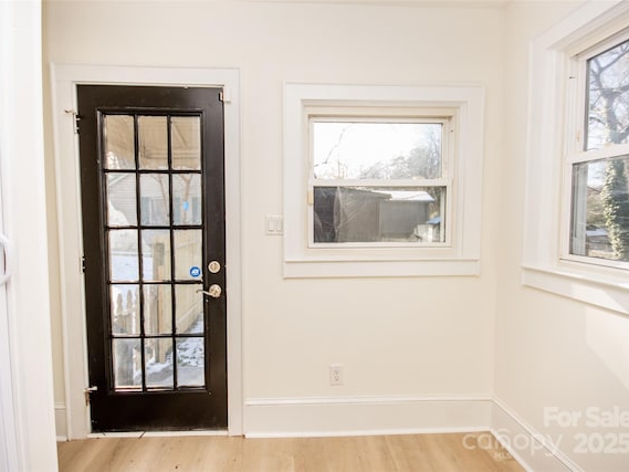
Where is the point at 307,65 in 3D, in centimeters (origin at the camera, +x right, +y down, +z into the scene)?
(-4, -98, 187)

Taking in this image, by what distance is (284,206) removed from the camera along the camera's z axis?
6.21ft

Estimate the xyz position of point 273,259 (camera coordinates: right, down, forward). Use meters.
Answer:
(-0.24, 0.14, 1.92)

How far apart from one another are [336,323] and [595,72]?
1783mm

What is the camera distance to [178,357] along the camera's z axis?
1943 mm

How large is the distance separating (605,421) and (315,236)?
154 centimetres

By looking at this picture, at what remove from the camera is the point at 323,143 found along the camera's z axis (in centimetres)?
200

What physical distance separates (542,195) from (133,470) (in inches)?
99.9

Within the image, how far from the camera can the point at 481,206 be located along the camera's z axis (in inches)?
78.4

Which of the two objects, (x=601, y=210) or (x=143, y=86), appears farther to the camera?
(x=143, y=86)

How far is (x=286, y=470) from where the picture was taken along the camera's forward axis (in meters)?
1.69

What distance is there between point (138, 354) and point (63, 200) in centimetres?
100

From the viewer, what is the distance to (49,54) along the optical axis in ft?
5.77

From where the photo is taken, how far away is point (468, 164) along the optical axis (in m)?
1.97

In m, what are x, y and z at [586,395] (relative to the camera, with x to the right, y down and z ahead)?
(1.18, 0.69, 1.45)

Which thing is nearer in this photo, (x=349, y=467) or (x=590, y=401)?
(x=590, y=401)

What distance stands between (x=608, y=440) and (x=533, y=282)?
69 cm

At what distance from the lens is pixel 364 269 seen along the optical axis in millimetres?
1957

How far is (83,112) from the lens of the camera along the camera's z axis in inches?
70.9

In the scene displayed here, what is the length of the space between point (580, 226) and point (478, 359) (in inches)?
37.8

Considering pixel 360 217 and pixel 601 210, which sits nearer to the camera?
pixel 601 210
